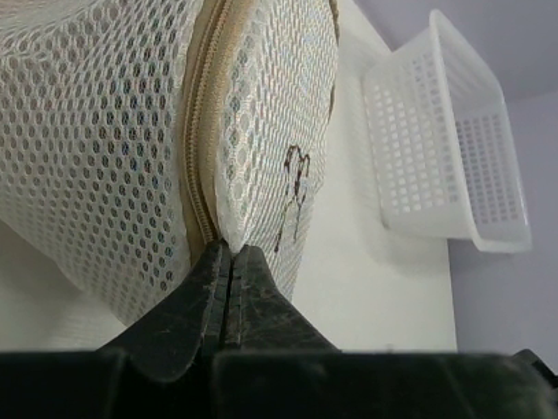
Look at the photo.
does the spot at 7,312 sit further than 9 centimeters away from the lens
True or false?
true
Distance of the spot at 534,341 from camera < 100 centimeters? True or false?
true
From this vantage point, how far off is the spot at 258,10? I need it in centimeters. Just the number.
14.0
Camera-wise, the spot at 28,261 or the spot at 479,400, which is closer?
spot at 479,400
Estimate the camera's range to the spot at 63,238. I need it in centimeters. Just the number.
16.7
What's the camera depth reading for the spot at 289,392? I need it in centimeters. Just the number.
3.3
